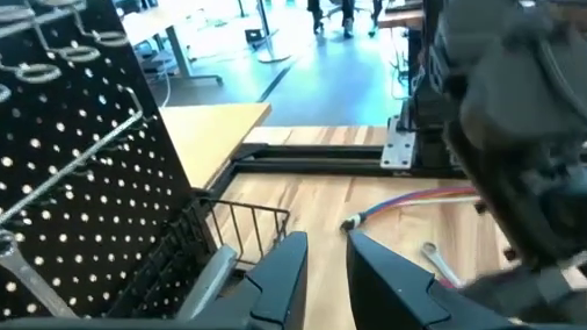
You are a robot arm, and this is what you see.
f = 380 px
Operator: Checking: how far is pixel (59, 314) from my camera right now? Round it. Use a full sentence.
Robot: Pixel (59, 314) is at a depth of 30cm.
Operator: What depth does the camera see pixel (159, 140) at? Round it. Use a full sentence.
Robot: Relative to the camera, pixel (159, 140) sits at a depth of 41cm.
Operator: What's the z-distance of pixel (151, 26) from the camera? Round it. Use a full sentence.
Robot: From where the picture was taken, pixel (151, 26) is about 336cm away.
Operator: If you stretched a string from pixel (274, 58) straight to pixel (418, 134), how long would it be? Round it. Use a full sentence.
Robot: The estimated distance from pixel (418, 134) to pixel (274, 58) is 370cm.
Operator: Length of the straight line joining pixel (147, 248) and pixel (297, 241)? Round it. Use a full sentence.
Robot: In the real scene, pixel (147, 248) and pixel (297, 241) are separated by 36cm, point to point.
